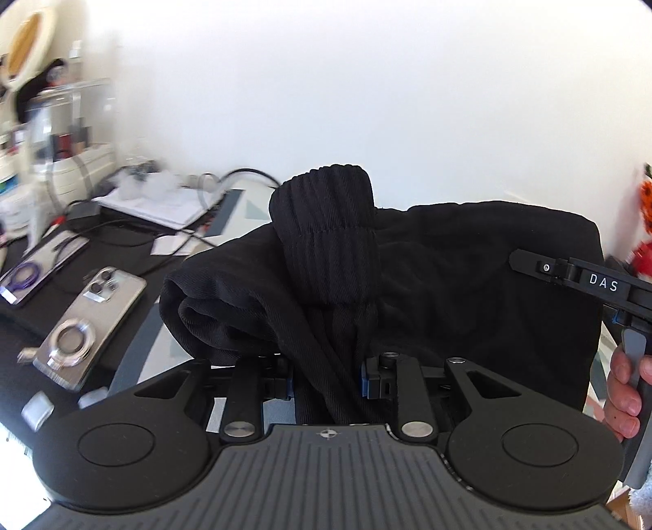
Say whether the surface at 231,282 is located less than 4 cm from the camera that shot this. True or false?
=> false
Say whether the surface at 489,149 is located less than 100 cm from the camera that shot this. True or false?
=> true
Say whether the surface at 486,31 is located less than 74 cm from the camera that shot this. True or false?
=> true
Say whether the surface at 451,76 is located less than 100 cm from the camera that shot this. True or false?
=> true
Say whether the surface at 290,52 is located less than 100 cm from the camera that shot this. True or false?
=> true
Say whether the surface at 433,119 is located less than 30 cm from the camera that shot this. True or false?
=> false
Estimate depth: the surface at 187,130. I need it in centimetres.
=> 53.9 cm
How far is the surface at 433,119 from the surface at 486,31? I need it in centimetres.
=> 23.2 cm
